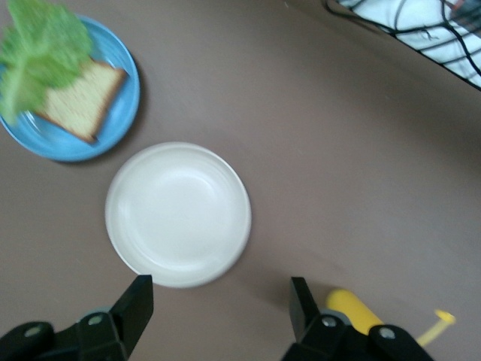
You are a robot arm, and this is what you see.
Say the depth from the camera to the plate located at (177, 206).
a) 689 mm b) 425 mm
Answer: b
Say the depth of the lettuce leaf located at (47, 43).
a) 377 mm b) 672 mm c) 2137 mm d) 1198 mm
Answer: a
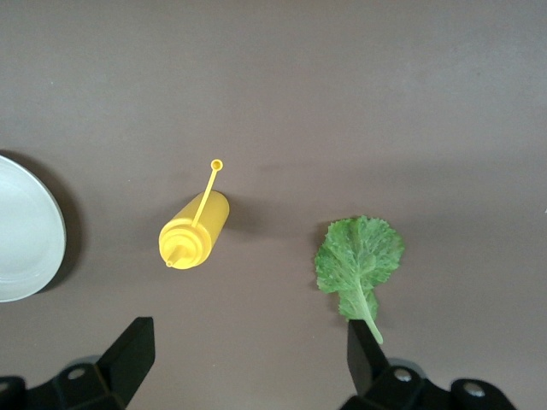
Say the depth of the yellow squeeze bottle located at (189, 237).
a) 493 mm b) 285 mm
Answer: b
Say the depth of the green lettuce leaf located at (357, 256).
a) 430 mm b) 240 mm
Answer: a
